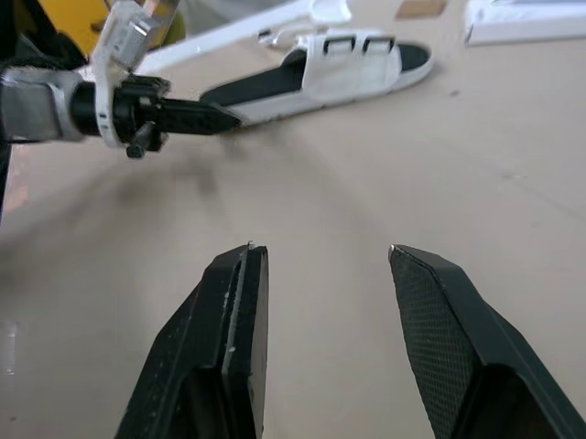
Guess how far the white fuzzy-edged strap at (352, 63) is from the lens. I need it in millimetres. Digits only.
389

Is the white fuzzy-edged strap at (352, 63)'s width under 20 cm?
yes

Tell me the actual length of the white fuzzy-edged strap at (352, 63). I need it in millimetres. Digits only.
107

